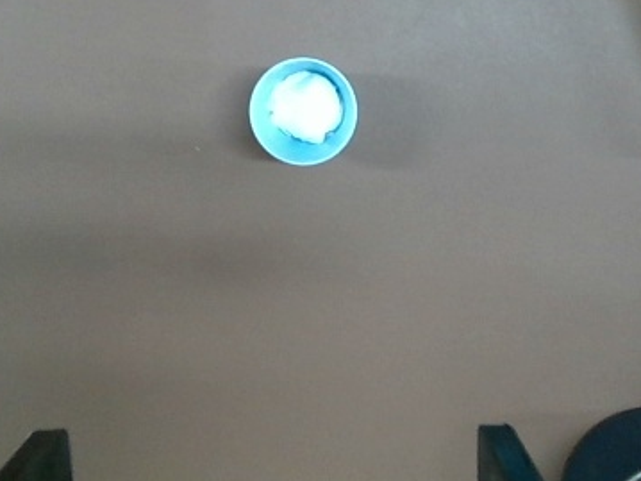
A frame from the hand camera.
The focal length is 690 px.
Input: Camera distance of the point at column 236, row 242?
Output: 23.4 inches
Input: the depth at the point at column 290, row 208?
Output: 23.0 inches
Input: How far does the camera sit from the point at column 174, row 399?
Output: 24.9 inches
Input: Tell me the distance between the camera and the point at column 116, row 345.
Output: 24.4 inches
